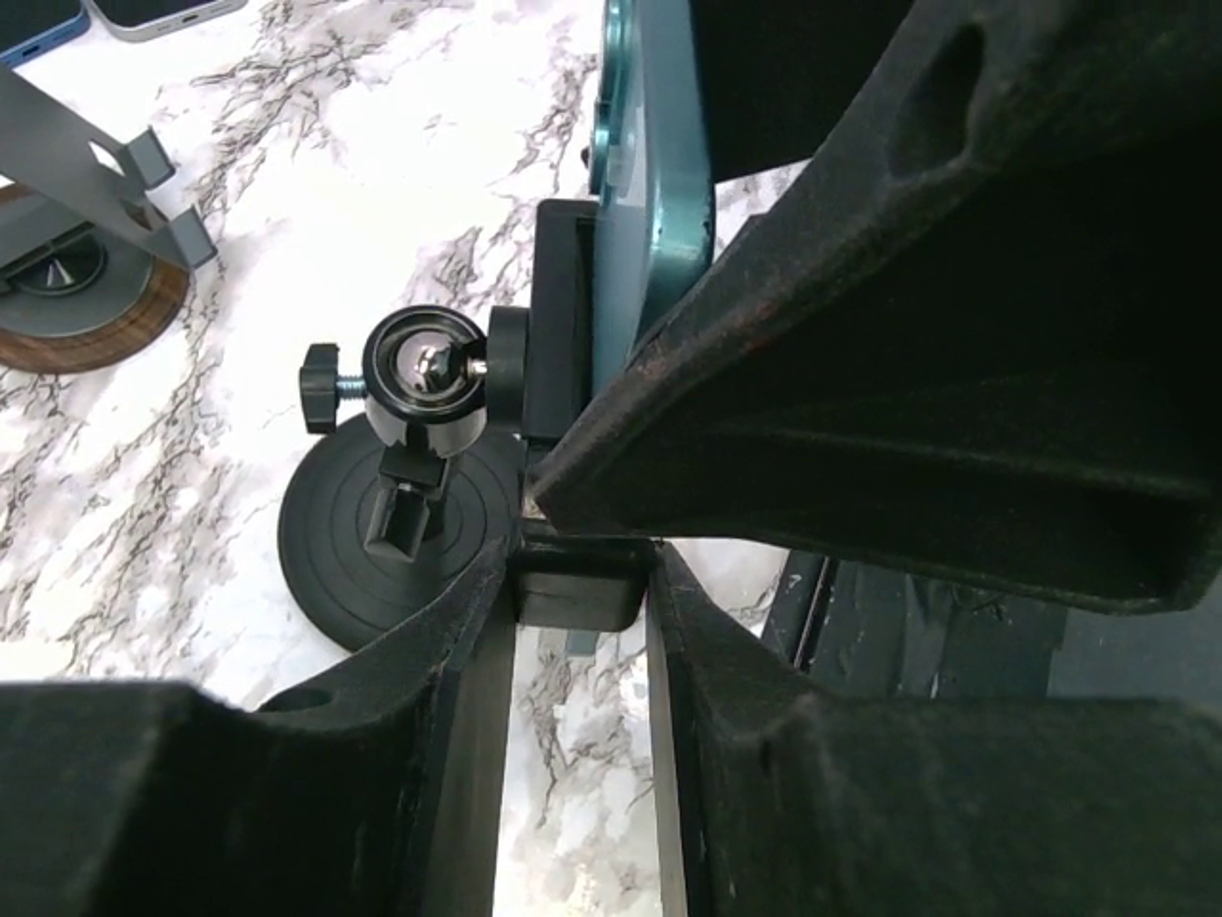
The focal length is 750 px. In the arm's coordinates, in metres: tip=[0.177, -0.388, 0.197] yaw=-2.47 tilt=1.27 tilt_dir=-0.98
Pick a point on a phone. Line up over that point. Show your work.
Phone: pixel (52, 29)
Going straight down, the gripper lands at: (584, 561)
Error right in the picture ≈ -0.225 m
Error up in the picture ≈ 0.284 m
Picture right, in the arm's axes = (cos(yaw), sin(yaw)) = (cos(-2.47), sin(-2.47)) = (-0.783, -0.622)
Picture up, in the arm's axes = (-sin(yaw), cos(yaw)) = (0.622, -0.783)
Move = error right × picture right + error up × picture up = -0.225 × (-0.783, -0.622) + 0.284 × (0.622, -0.783) = (0.353, -0.082) m
Goal = tip + move = (0.177, -0.388) + (0.353, -0.082) = (0.530, -0.470) m
Length of the move = √(0.353² + (-0.082)²) = 0.362 m
Lined up before moving (within 0.02 m)? 0.362 ≥ 0.02, so no
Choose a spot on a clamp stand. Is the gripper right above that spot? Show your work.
Clamp stand: pixel (96, 268)
Going straight down, the gripper lands at: (584, 561)
Error right in the picture ≈ -0.178 m
Error up in the picture ≈ 0.157 m
Picture right, in the arm's axes = (cos(yaw), sin(yaw)) = (cos(-2.47), sin(-2.47)) = (-0.783, -0.622)
Picture up, in the arm's axes = (-sin(yaw), cos(yaw)) = (0.622, -0.783)
Move = error right × picture right + error up × picture up = -0.178 × (-0.783, -0.622) + 0.157 × (0.622, -0.783) = (0.237, -0.012) m
Goal = tip + move = (0.177, -0.388) + (0.237, -0.012) = (0.414, -0.400) m
Length of the move = √(0.237² + (-0.012)²) = 0.237 m
Lined up (within 0.02 m)? 0.237 ≥ 0.02, so no
